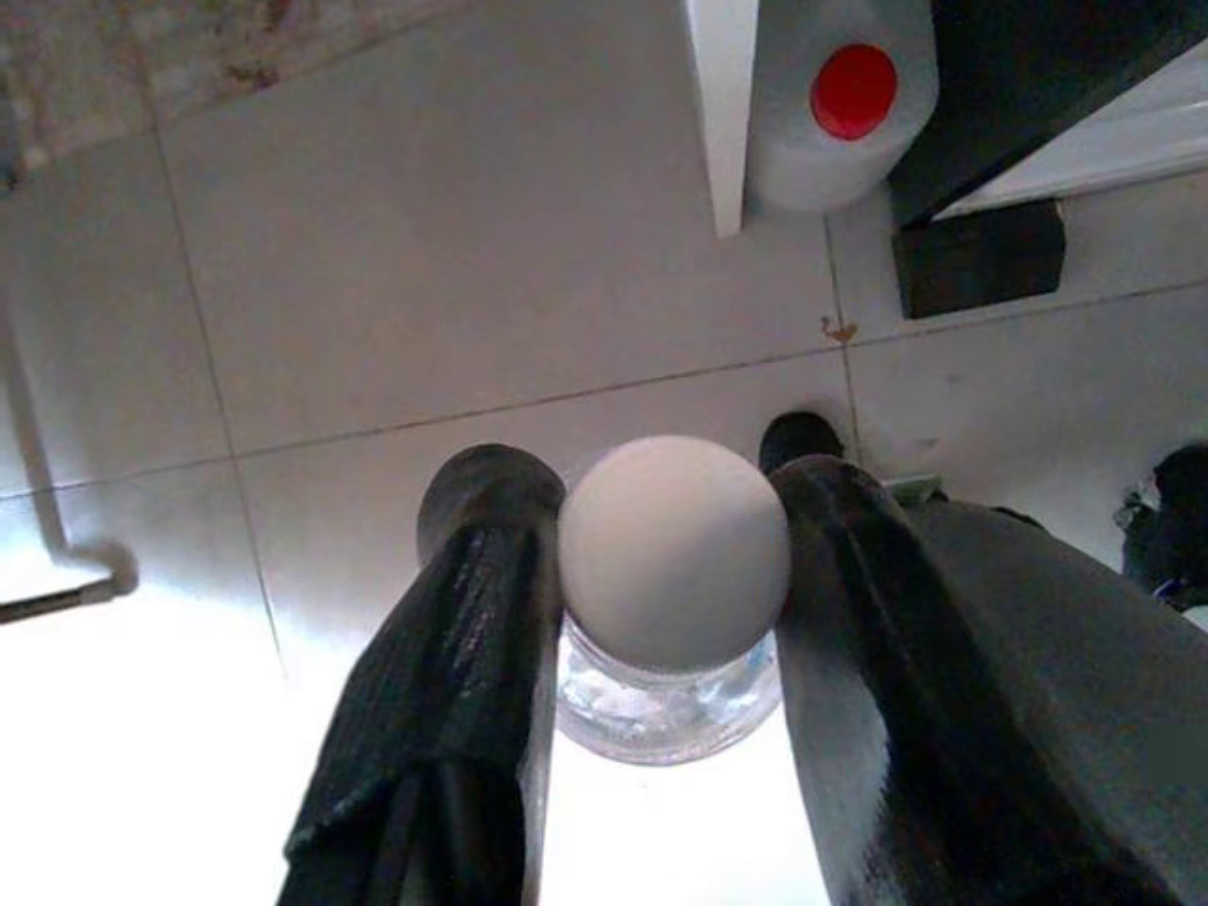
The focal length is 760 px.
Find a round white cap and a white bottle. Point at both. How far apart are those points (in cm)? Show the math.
Round white cap: pixel (672, 529), depth ≈ 8.5 cm
White bottle: pixel (844, 89), depth ≈ 41.6 cm
Offset across the image ≈ 23.7 cm
Depth offset = 41.6 - 8.5 = 33.1 cm
Total distance = sqrt(offset across the image^2 + depth offset^2) = sqrt(23.7^2 + 33.1^2) = 40.7 cm
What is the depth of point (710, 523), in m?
0.086
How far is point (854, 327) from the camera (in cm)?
61.4
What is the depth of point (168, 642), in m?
0.774
